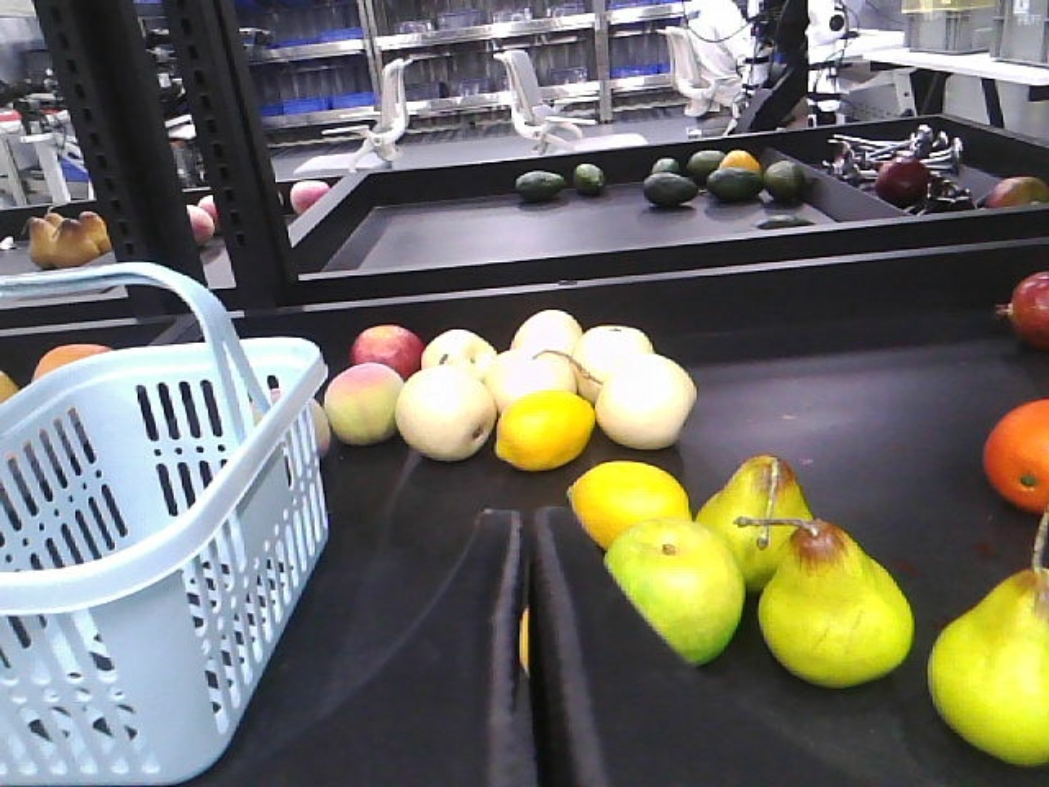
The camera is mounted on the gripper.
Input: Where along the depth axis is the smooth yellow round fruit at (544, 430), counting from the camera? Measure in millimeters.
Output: The depth is 652 mm.
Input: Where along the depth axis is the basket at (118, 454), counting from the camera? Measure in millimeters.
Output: The depth is 609 mm.
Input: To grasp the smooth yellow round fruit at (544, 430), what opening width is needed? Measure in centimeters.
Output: Roughly 8.0 cm.
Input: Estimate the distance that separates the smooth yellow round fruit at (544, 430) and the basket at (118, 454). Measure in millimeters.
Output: Around 321 mm, point to point.
